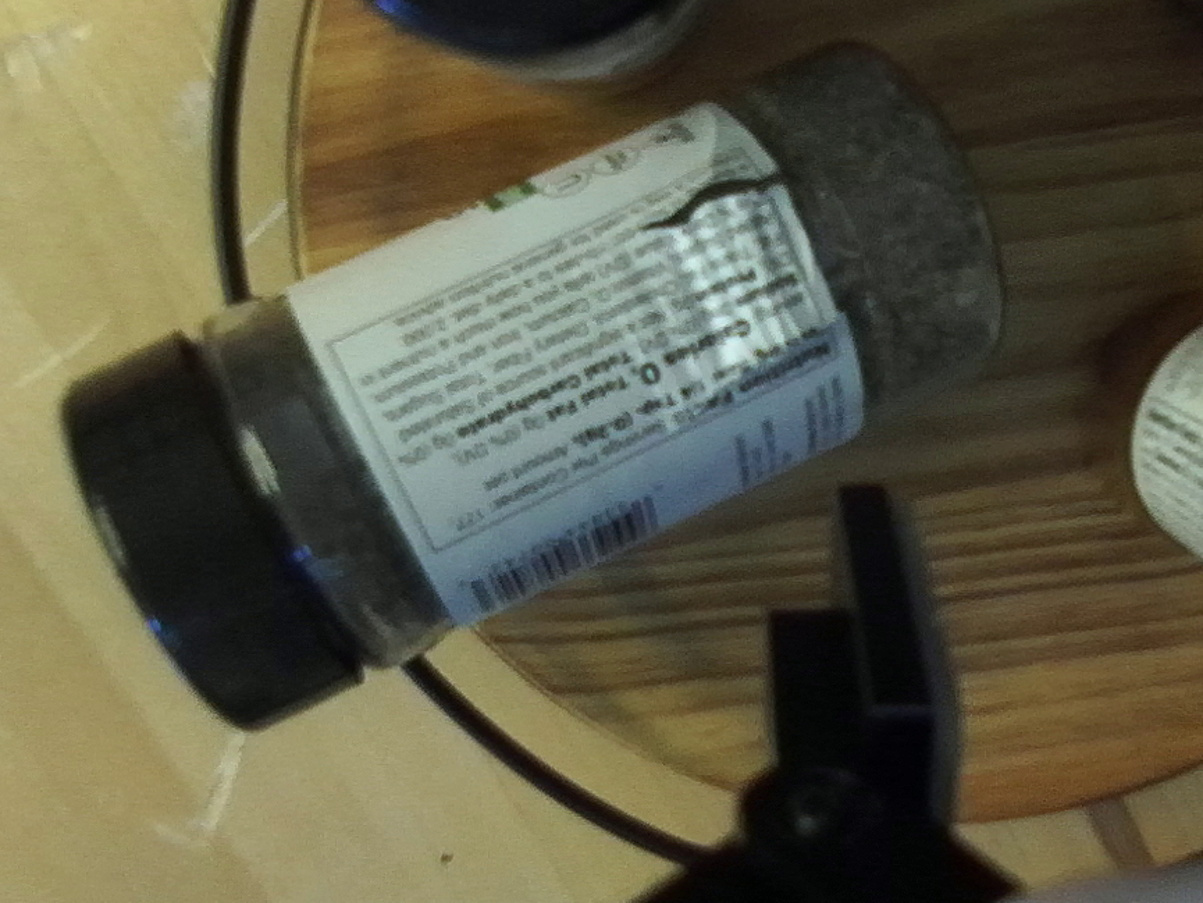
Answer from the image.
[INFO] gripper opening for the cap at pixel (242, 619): 2 centimeters
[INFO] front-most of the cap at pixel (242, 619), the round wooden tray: the cap
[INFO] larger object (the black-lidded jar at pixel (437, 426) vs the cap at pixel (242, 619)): the black-lidded jar
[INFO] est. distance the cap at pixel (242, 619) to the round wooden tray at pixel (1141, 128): 17 centimeters
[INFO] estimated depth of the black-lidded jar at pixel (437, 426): 19 centimeters
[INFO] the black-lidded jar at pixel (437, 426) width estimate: 5 centimeters
